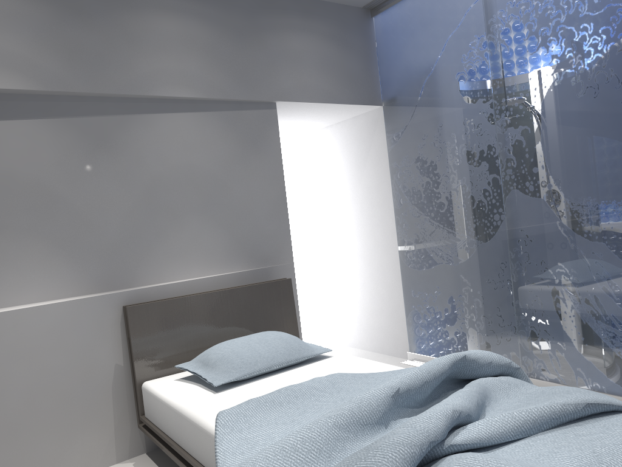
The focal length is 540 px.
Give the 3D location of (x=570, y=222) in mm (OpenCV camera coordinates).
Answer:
(1429, -58, 2964)

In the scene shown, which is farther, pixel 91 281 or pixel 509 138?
pixel 509 138

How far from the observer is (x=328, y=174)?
16.1 feet

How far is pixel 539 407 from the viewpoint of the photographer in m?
1.63

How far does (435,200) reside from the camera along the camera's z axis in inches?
150

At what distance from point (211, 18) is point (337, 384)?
2.40m

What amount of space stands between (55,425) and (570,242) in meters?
2.87

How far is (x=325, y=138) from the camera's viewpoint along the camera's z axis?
487 centimetres

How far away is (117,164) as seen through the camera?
3083 mm

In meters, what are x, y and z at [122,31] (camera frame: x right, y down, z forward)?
(-1.07, -1.15, 3.07)

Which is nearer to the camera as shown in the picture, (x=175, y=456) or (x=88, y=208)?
(x=175, y=456)

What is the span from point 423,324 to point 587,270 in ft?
4.56

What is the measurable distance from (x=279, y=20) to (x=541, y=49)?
1705mm

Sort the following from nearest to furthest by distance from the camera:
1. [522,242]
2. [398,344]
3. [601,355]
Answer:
[601,355] → [522,242] → [398,344]

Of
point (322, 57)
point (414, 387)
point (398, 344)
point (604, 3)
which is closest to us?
point (414, 387)

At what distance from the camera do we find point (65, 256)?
115 inches

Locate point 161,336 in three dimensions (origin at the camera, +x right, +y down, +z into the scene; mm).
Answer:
(-816, 563, 2947)

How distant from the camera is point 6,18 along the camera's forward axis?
2736 mm

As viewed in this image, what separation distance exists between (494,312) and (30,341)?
2.70 metres

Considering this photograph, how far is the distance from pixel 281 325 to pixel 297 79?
169 centimetres

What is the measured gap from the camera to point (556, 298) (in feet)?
10.1

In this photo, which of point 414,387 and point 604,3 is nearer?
point 414,387

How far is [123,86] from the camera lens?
3.06 meters
